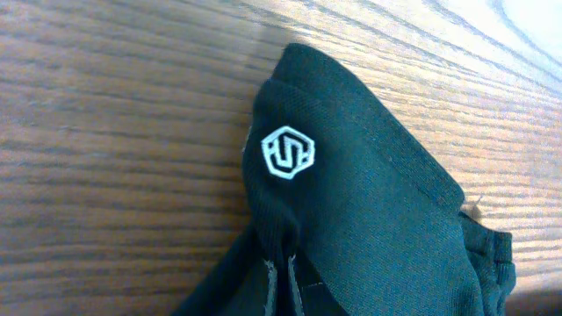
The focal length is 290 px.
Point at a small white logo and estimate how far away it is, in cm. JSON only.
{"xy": [287, 161], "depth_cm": 10.6}
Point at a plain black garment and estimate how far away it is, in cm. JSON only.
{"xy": [360, 244], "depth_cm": 11.3}
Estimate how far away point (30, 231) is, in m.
0.08
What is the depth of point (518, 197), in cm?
17.3
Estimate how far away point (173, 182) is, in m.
0.09
